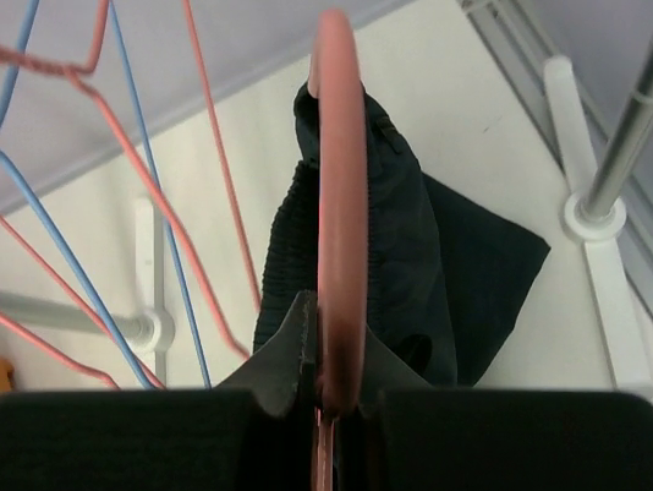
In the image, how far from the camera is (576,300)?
47.3 cm

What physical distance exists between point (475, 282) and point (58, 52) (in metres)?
0.541

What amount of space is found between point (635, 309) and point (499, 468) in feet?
1.691

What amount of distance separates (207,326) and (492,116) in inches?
16.65

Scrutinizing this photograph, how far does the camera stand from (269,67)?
26.37 inches

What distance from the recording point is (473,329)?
0.474m

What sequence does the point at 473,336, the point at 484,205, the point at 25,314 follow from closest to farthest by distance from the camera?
the point at 25,314 < the point at 473,336 < the point at 484,205

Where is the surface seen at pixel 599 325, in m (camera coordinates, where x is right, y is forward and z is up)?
(0.264, 0.457, -0.077)

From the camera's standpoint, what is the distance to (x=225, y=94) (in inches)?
26.88

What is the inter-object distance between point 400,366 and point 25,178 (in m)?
0.810

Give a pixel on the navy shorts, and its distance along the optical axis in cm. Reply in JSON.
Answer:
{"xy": [426, 247], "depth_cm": 26.5}

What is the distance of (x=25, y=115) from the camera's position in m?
0.625

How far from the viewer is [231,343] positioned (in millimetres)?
568

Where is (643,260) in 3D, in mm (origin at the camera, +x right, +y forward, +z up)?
(320, 474, -15)

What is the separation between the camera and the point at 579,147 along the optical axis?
0.491 meters

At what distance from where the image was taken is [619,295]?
1.463 feet

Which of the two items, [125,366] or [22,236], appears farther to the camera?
[22,236]
